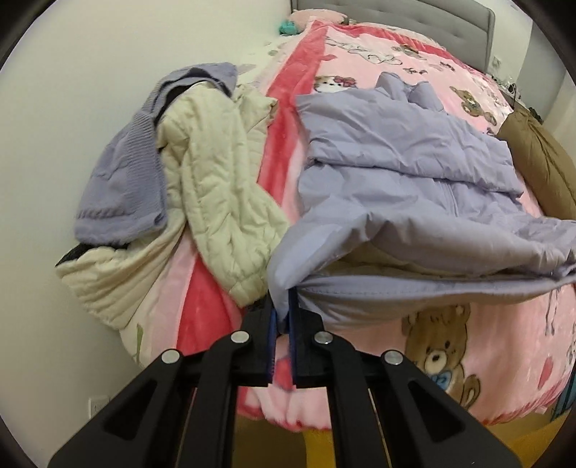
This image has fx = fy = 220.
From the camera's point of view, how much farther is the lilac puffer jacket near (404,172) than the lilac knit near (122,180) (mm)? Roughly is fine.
56 millimetres
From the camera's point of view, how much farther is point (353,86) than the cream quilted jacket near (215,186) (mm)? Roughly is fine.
215 millimetres
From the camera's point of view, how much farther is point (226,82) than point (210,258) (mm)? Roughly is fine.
44 millimetres
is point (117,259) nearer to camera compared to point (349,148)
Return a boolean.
true
